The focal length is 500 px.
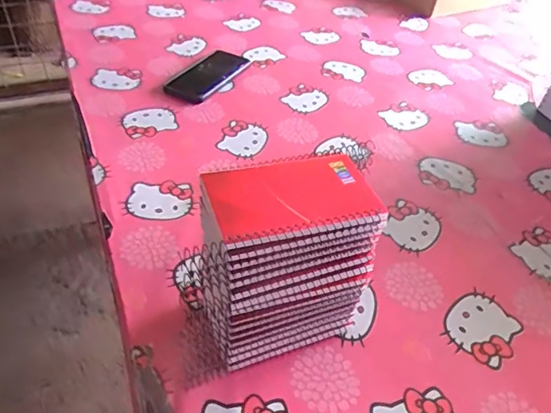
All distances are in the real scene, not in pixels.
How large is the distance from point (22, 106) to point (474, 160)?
1.271 metres

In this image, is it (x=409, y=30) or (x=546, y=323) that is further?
(x=409, y=30)

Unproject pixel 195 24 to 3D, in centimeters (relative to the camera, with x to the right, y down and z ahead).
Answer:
(-16.7, -38.3, 106.2)

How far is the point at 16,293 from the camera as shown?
1480mm

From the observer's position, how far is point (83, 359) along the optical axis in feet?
4.738

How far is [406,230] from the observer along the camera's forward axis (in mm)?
620

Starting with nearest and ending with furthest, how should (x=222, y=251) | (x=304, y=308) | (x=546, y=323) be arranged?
1. (x=222, y=251)
2. (x=304, y=308)
3. (x=546, y=323)

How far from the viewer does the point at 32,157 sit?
1.440m

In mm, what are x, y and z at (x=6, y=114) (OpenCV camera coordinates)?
(-727, -250, 1386)

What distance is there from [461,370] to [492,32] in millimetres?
885

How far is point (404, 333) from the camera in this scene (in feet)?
1.682

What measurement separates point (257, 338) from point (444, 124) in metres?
0.529

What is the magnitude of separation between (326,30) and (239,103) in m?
0.347

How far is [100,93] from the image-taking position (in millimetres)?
830

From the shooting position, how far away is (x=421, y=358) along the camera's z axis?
49.1 centimetres

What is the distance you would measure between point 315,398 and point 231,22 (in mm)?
817

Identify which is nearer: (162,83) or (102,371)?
(162,83)

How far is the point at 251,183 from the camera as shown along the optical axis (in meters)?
0.400

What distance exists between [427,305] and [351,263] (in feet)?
0.529

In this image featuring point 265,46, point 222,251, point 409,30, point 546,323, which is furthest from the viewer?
point 409,30

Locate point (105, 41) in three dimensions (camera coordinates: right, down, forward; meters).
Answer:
(-0.324, -0.316, 0.972)

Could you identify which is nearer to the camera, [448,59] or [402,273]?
[402,273]

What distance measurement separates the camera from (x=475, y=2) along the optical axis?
3.789 feet
